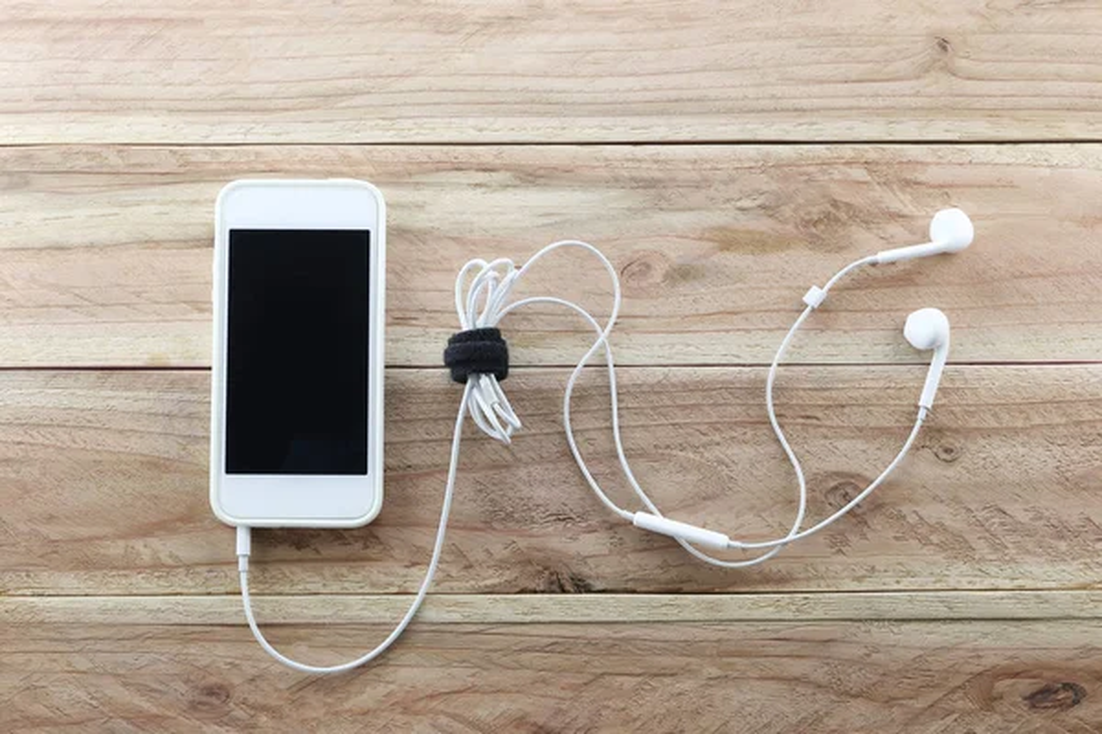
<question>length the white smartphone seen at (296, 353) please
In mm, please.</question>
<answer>Roughly 126 millimeters.</answer>
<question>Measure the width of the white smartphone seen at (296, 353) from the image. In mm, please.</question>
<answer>Roughly 60 millimeters.</answer>
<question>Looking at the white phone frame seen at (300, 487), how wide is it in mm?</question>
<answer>Roughly 62 millimeters.</answer>
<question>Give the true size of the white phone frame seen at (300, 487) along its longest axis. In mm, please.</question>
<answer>Roughly 124 millimeters.</answer>
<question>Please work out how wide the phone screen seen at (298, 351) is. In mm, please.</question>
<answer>Roughly 52 millimeters.</answer>
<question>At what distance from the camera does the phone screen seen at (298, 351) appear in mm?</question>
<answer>Roughly 589 millimeters.</answer>
